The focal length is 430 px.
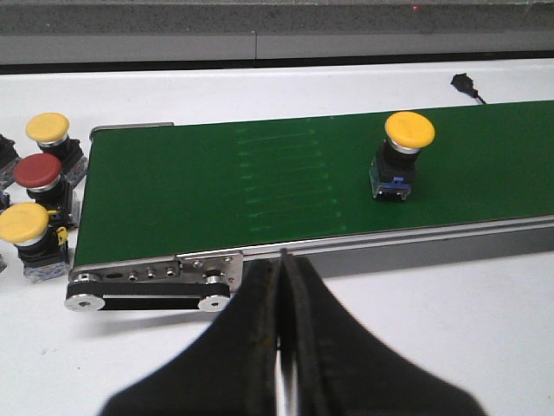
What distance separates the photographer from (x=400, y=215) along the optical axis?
377 millimetres

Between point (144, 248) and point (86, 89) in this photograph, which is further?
point (86, 89)

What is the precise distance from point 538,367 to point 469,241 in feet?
0.396

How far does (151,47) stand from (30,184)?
28.0 centimetres

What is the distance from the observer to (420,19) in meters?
0.594

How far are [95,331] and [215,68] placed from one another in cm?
38.6

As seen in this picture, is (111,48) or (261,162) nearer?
(261,162)

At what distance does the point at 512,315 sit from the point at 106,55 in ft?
1.847

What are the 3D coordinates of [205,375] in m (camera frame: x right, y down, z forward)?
(-0.010, 0.026, 0.061)

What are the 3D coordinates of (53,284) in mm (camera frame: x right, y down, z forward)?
(-203, 85, 389)

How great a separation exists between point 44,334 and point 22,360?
0.96 inches

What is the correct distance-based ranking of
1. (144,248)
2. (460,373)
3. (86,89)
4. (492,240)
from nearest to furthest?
1. (144,248)
2. (460,373)
3. (492,240)
4. (86,89)

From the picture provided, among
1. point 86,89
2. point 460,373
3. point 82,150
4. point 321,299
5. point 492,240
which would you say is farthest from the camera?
point 86,89

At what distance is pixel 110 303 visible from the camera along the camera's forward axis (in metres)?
0.331

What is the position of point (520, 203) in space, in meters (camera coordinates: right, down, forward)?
(0.222, 0.012, 0.395)

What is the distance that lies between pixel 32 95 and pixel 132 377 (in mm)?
383

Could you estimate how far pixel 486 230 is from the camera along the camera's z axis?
387mm

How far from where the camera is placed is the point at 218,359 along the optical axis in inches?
2.59

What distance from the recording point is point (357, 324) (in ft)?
0.257

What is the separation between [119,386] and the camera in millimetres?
341

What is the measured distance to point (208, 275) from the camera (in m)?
0.353

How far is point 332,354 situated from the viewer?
6.7 centimetres

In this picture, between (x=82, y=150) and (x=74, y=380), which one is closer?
(x=74, y=380)
